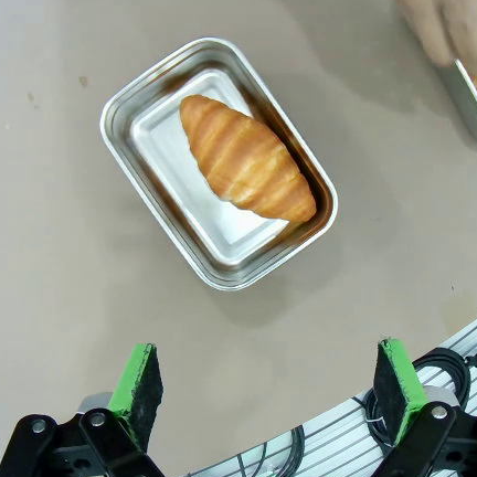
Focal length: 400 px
What's farther from the viewpoint: the golden croissant at pixel (244, 160) or the container at pixel (231, 246)?

I'd go with the container.

How broad is the container at pixel (231, 246)?

About 13.2 cm.

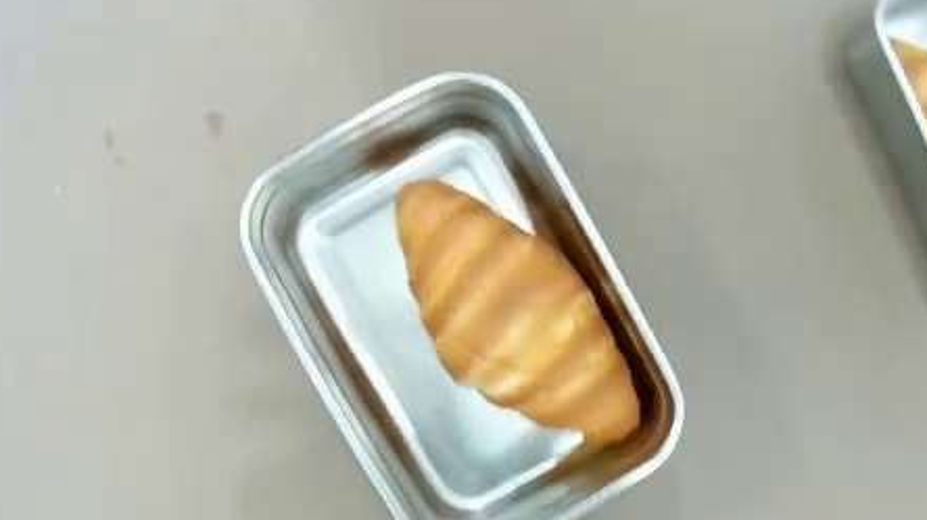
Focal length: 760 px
What's farther from the viewpoint: the golden croissant at pixel (520, 333) or the container at pixel (474, 479)?

I'd go with the container.

